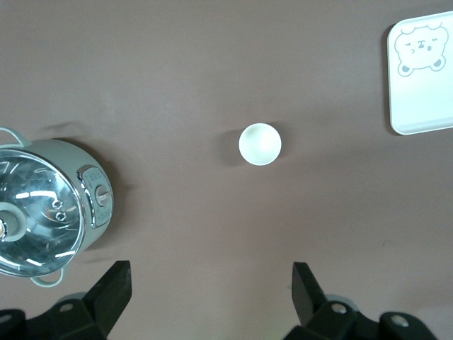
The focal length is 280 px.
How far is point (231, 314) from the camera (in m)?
0.67
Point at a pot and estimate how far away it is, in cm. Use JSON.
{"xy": [49, 205], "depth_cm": 53.3}
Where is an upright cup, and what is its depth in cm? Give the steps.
Pixel: (260, 143)
Edges: (238, 144), (281, 144)
Apparent size = 281 - 238 = 43 px
Physical size ~ 7.7 cm
Depth = focal length * physical size / apparent size = 280 * 7.7 / 43 = 50.1 cm
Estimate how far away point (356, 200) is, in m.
0.61
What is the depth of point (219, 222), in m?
0.62
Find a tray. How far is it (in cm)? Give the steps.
Pixel: (422, 86)
Edges: (419, 17), (419, 132)
Apparent size = 132 - 17 = 115 px
Physical size ~ 22.3 cm
Depth = focal length * physical size / apparent size = 280 * 22.3 / 115 = 54.3 cm
